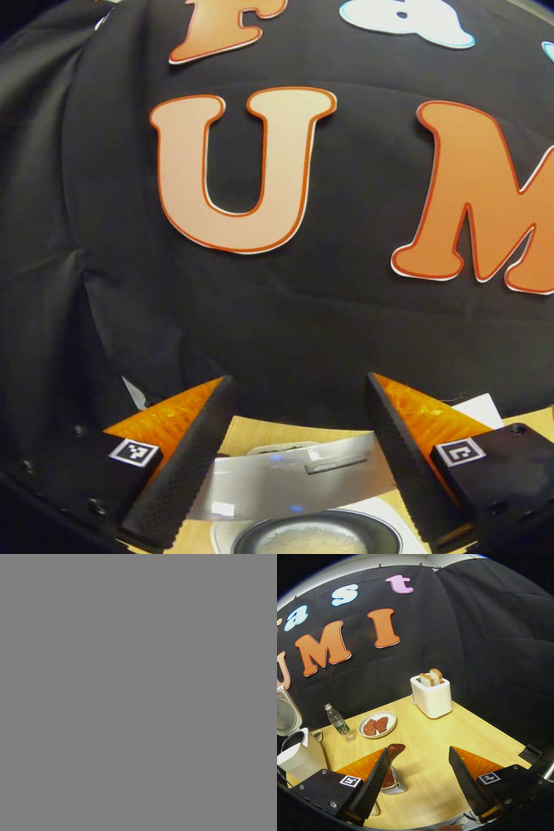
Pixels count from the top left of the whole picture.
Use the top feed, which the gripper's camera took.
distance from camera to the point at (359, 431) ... 19.4 in
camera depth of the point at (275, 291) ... 18.5 in
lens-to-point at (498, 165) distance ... 10.9 in
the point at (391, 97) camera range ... 11.2 in
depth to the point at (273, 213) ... 16.2 in
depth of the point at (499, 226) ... 12.5 in
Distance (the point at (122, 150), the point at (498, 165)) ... 26.8 in
